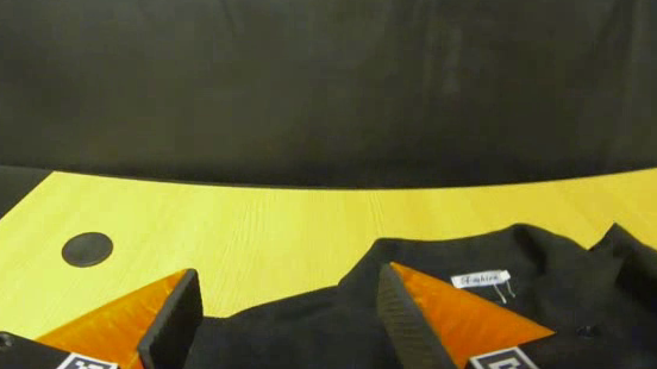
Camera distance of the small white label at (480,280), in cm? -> 30.0cm.
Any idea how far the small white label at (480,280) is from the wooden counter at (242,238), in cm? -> 21.7cm.
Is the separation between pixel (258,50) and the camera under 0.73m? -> Yes.
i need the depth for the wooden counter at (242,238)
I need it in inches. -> 13.6in.
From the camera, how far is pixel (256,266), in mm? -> 316mm.
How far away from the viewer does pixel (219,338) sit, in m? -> 0.236m.
